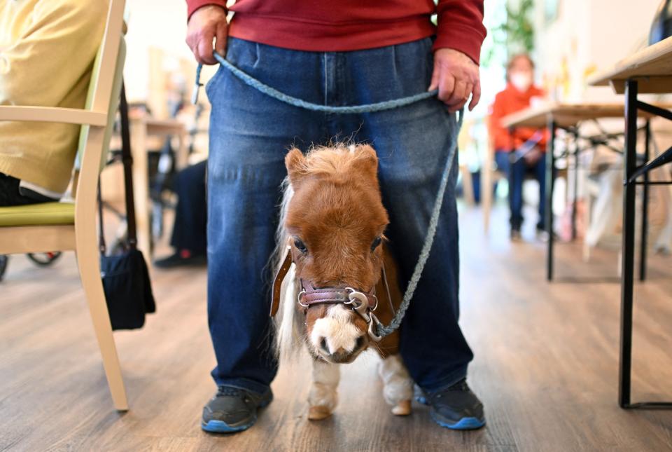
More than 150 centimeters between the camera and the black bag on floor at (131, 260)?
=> Yes
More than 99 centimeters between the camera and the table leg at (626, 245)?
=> Yes
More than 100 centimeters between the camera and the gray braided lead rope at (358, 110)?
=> Yes
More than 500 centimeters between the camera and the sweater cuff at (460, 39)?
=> No
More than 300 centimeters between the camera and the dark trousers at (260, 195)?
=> No
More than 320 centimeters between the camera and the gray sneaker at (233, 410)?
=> No
